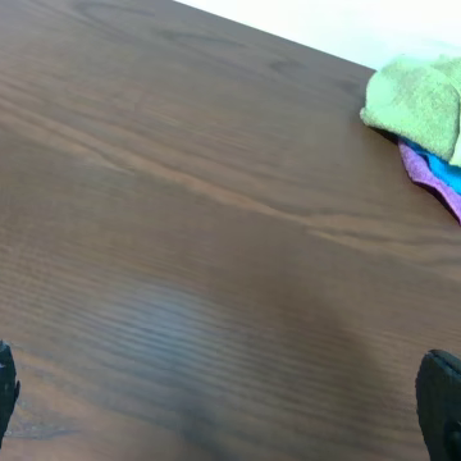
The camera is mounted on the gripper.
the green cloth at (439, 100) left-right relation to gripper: Right.
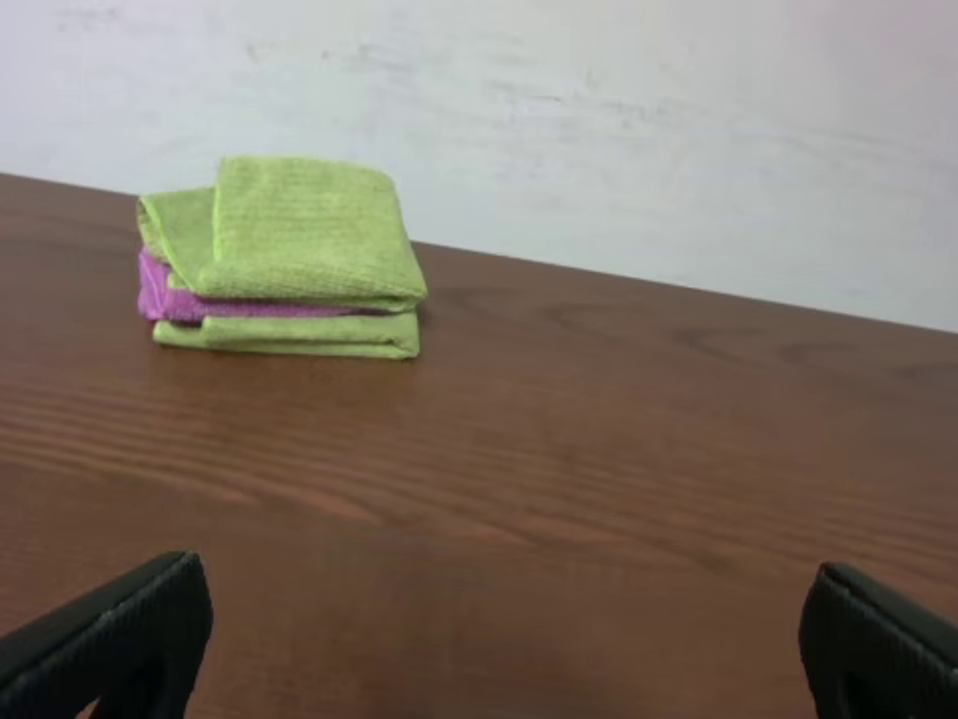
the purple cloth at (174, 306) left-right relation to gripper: Left.
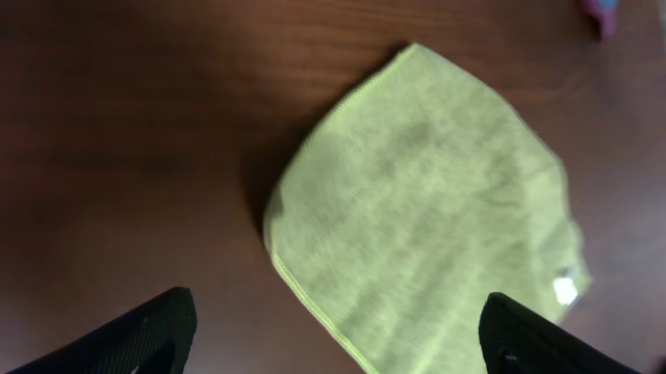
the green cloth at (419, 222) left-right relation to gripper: Right.
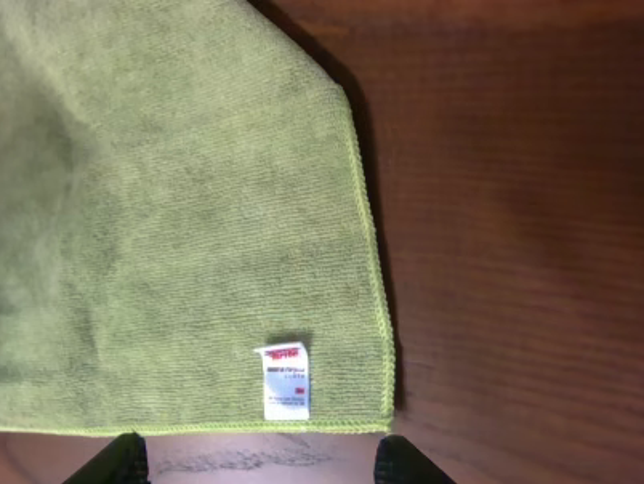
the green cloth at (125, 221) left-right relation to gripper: Left.
